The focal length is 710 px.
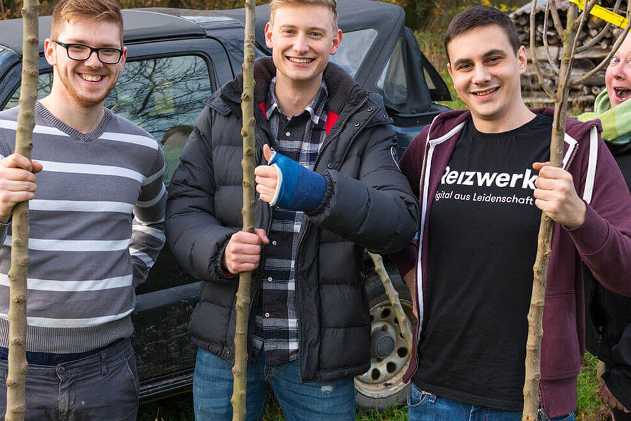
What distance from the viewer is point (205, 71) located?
12.2 feet

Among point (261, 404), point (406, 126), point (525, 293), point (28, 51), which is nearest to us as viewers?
point (28, 51)

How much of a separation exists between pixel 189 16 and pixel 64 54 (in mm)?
1815

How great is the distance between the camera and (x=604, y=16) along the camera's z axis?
2.03 metres

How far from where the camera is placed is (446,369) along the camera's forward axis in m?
2.18

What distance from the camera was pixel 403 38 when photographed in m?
4.68

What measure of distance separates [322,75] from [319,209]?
2.41ft

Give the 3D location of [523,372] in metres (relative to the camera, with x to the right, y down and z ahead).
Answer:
(0.60, 0.47, 2.09)

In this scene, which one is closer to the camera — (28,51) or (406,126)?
(28,51)

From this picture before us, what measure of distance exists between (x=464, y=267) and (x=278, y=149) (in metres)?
0.74

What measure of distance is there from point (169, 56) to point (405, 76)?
5.61 ft

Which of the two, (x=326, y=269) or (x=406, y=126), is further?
(x=406, y=126)

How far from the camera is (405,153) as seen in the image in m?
2.46

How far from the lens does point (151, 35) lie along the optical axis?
360 centimetres

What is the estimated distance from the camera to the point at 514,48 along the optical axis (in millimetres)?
2162

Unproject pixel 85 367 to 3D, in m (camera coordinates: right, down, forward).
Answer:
(-0.73, 0.50, 2.27)

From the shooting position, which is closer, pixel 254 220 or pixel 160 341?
pixel 254 220

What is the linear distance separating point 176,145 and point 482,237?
1931 millimetres

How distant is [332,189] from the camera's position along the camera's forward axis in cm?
195

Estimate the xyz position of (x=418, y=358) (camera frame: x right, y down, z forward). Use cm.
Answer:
(32, 47, 226)

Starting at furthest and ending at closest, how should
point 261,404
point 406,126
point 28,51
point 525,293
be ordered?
point 406,126, point 261,404, point 525,293, point 28,51

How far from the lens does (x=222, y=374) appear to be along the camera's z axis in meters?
2.37

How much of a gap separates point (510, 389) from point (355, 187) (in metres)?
0.75
